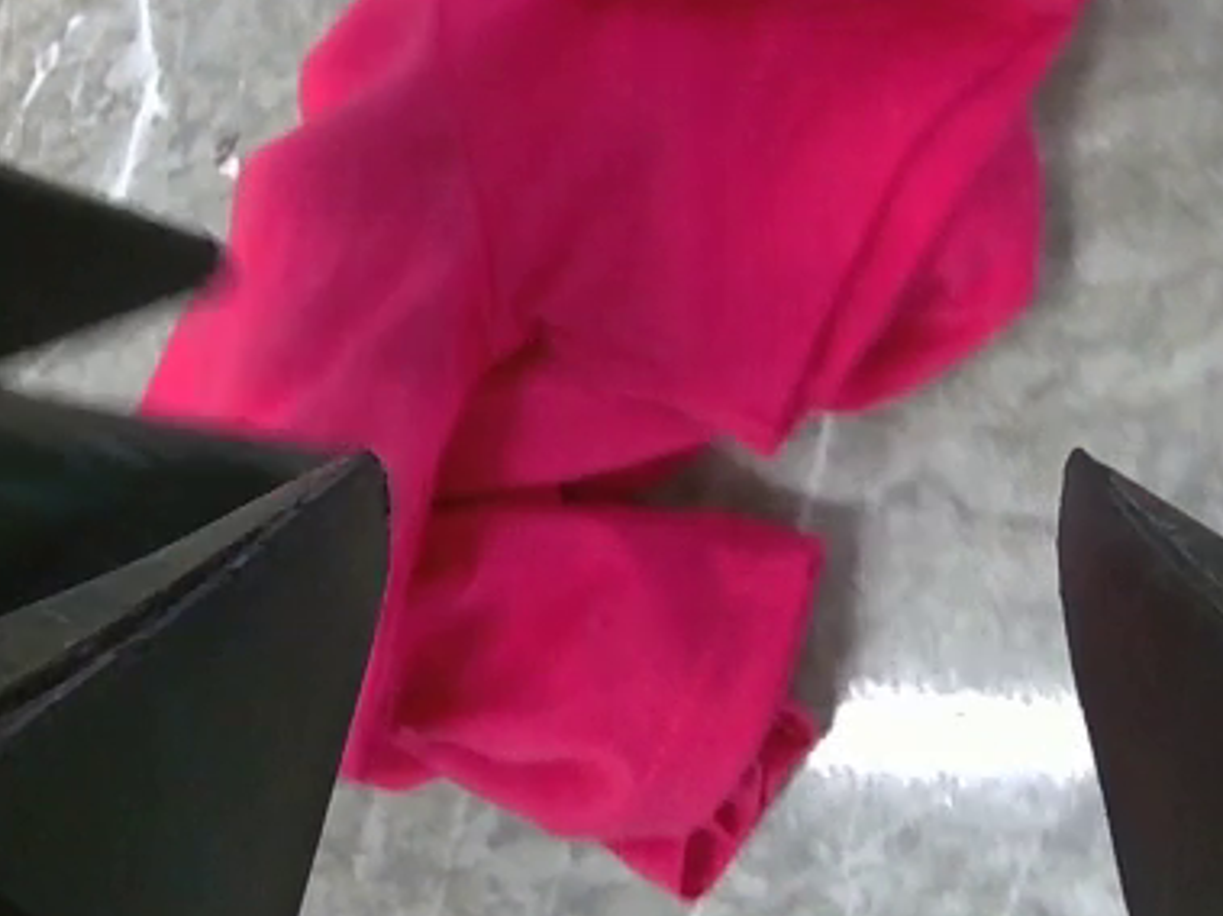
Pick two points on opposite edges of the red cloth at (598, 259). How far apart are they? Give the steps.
Real span ≈ 15.2 cm
Endpoints: (304, 117), (884, 398)
Apparent span = √((884 − 304)² + (398 − 117)²) = 644 px
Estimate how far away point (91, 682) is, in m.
0.085
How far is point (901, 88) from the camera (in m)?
0.261
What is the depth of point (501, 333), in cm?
27.7
